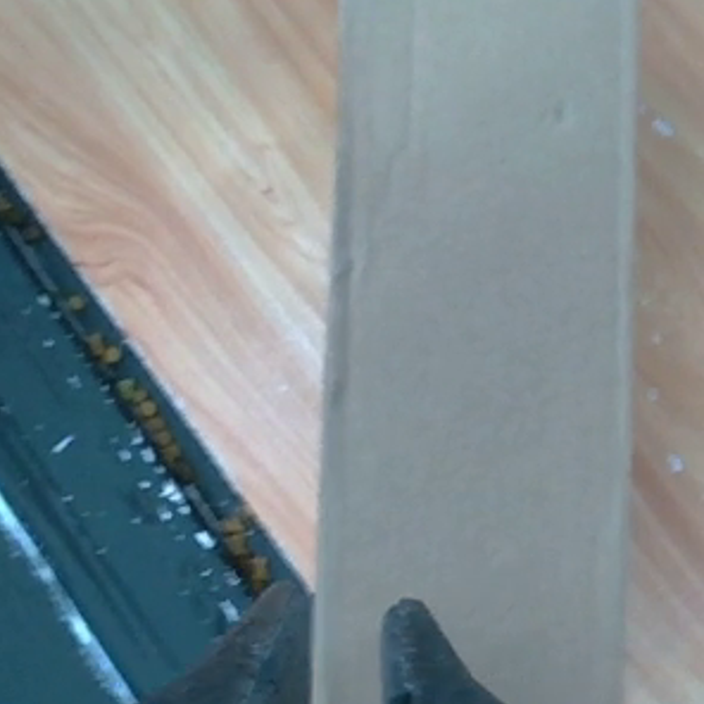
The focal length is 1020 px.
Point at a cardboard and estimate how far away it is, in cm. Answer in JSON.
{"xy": [488, 46], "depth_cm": 19.3}
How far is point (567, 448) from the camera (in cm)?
19.1
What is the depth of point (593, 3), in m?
0.194
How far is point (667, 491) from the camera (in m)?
0.373
